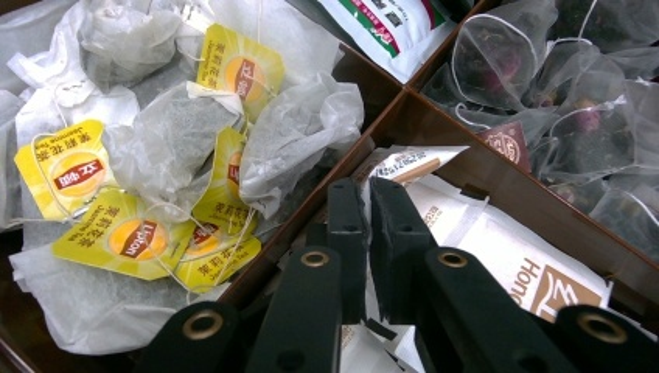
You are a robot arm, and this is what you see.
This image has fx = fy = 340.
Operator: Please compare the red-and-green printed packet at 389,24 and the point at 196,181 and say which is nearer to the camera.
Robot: the point at 196,181
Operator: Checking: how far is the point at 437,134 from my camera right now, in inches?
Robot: approx. 4.7 inches
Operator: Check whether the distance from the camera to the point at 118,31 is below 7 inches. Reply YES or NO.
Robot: YES
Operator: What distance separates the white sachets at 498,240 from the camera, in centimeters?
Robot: approx. 12.3 centimeters
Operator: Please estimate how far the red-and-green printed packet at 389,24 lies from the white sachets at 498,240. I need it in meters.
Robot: approx. 0.091 meters
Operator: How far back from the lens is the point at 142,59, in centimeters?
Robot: approx. 11.4 centimeters
